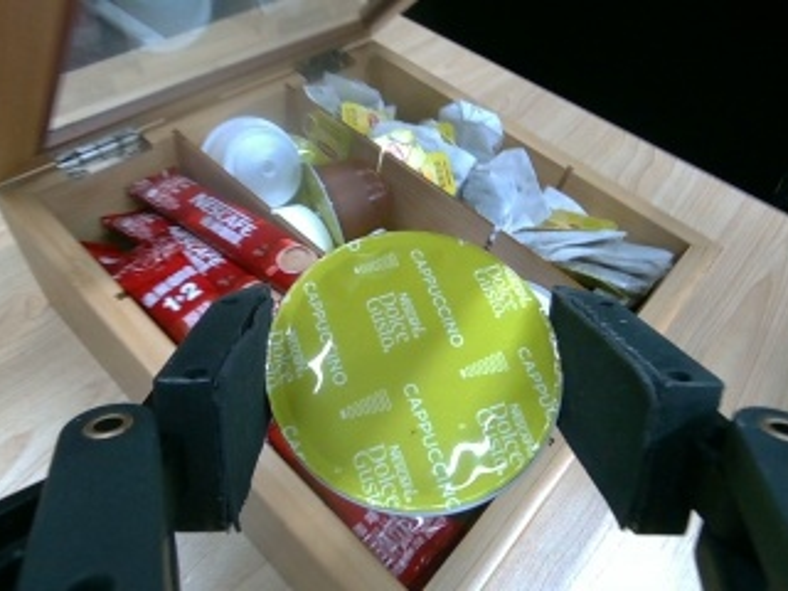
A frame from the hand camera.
Q: Which of the lid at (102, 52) or the green-lidded cappuccino capsule at (412, 363) sits with a smaller gap to the image's upper border?
A: the lid
Q: With a gradient filter shading the lower part of the frame, which of the lid or the green-lidded cappuccino capsule at (412, 363) receives heavier shading?
A: the green-lidded cappuccino capsule
Q: Scanning this image right to left, as in Arabic, would you reach the lid before or after the centre?
A: after
Q: If the image were rotated 90 degrees clockwise, would the green-lidded cappuccino capsule at (412, 363) be below or above the lid?
A: below
